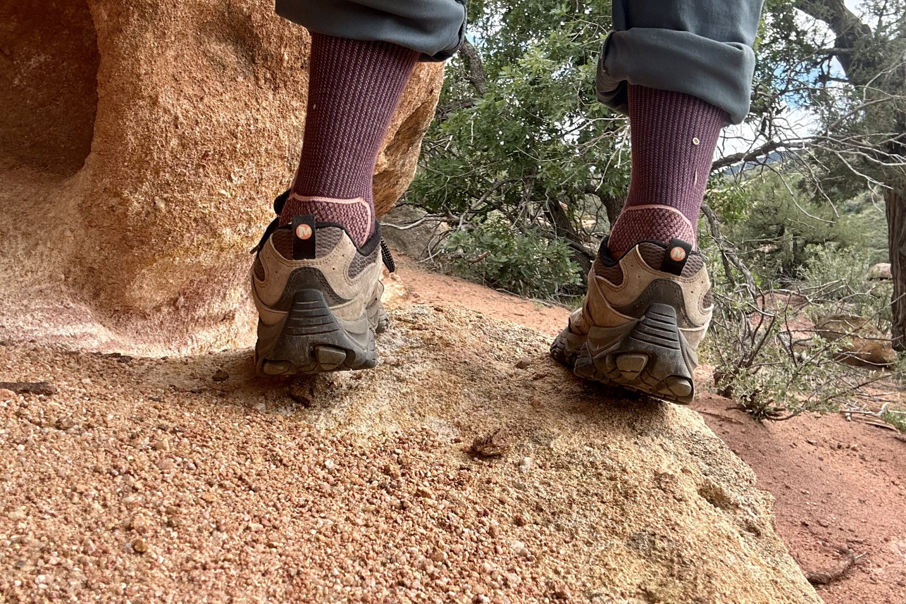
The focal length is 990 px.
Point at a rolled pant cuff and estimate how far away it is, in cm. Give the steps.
Pixel: (677, 69)
Edge pixels: (599, 60), (751, 76)
Size in pixels = sqrt((751 - 599)^2 + (76 - 60)^2) = 153 px
True size: about 13.0 cm
Depth = focal length * true size / size in pixels = 990 * 13.0 / 153 = 84.1 cm
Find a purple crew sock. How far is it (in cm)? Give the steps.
Pixel: (347, 130)
Edge pixels: (327, 220), (365, 41)
Size in pixels = sqrt((365 - 327)^2 + (220 - 41)^2) = 183 px
True size: about 15.4 cm
Depth = focal length * true size / size in pixels = 990 * 15.4 / 183 = 83.3 cm
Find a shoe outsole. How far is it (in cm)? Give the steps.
Pixel: (636, 356)
Edge pixels: (551, 349), (696, 362)
Size in pixels = sqrt((696 - 551)^2 + (362 - 349)^2) = 146 px
True size: about 12.3 cm
Depth = focal length * true size / size in pixels = 990 * 12.3 / 146 = 83.4 cm
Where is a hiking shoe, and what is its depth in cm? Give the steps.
Pixel: (316, 296)
Edge pixels: (314, 218), (316, 373)
Size in pixels = sqrt((316 - 314)^2 + (373 - 218)^2) = 155 px
True size: about 12.6 cm
Depth = focal length * true size / size in pixels = 990 * 12.6 / 155 = 80.5 cm
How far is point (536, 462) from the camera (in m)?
0.80
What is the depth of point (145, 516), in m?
0.65
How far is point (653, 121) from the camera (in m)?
0.86
